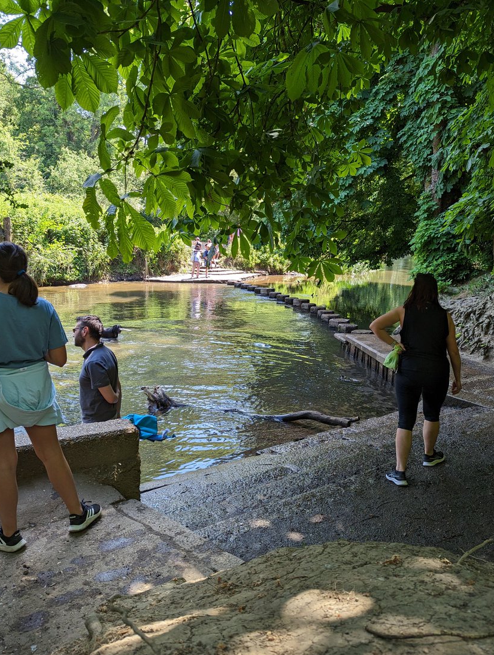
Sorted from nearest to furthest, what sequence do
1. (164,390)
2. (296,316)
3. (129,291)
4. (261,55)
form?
(261,55) → (164,390) → (296,316) → (129,291)

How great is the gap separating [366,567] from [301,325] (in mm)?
17495

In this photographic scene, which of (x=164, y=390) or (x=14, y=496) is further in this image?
(x=164, y=390)

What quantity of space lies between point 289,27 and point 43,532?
425cm

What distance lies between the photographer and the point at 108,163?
247 centimetres

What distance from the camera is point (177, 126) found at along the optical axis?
3.00 m

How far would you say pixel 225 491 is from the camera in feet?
16.7

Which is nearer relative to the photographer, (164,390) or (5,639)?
(5,639)

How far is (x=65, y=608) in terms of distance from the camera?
9.13ft

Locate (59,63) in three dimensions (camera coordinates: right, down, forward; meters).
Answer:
(-0.70, -0.99, 1.95)

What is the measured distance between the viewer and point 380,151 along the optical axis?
17.0m

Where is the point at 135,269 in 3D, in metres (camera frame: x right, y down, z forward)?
(-7.64, -3.96, 35.35)

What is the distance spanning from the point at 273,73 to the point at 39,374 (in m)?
2.75

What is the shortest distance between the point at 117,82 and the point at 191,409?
8.00 metres

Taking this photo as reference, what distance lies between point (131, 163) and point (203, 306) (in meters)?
20.2

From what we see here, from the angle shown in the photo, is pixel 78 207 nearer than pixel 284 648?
No

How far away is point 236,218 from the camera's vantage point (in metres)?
4.73

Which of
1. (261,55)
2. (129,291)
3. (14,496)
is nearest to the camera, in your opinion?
(14,496)

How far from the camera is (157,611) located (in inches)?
87.6

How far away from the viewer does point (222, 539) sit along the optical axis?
402 cm

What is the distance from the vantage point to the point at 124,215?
2478 millimetres

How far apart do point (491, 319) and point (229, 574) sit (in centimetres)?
1091

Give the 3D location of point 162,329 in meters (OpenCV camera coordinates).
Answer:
(-2.89, 0.08, 17.74)
